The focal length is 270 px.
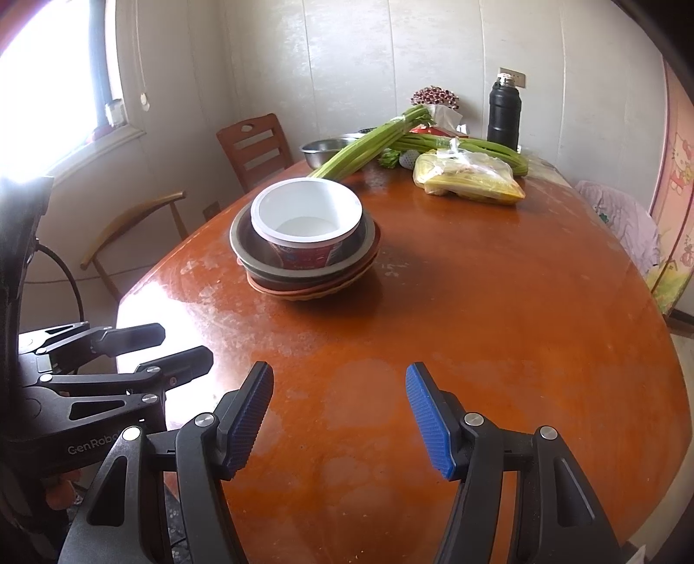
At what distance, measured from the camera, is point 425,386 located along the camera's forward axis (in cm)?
9.6

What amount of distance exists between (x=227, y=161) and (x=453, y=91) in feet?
3.822

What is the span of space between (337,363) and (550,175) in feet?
2.917

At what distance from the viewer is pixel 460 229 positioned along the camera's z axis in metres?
0.358

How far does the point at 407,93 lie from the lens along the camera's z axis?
89.2 cm

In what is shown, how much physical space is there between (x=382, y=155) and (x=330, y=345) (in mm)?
536

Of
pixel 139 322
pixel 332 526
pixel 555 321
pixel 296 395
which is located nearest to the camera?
pixel 332 526

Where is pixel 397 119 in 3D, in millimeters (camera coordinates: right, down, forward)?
(125, -406, 505)

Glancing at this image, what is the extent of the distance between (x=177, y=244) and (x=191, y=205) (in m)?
0.216

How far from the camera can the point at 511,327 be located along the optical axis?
22.4cm

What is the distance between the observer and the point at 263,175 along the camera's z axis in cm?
113.7

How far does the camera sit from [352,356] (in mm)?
221

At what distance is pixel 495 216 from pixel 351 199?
27.9 centimetres

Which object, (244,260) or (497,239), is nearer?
(244,260)

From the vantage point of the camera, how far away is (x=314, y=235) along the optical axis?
0.299 metres

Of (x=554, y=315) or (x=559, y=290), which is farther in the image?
(x=559, y=290)

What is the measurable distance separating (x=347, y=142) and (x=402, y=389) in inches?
24.61

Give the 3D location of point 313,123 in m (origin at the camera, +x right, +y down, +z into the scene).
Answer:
(-0.144, -0.860, 1.121)

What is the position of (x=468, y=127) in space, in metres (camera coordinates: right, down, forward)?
(0.554, -0.743, 0.908)

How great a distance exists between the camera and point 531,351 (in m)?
0.200

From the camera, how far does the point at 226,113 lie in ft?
3.553

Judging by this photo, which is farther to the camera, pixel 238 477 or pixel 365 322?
pixel 365 322

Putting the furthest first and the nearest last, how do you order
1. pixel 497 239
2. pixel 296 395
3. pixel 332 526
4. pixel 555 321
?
1. pixel 497 239
2. pixel 555 321
3. pixel 296 395
4. pixel 332 526
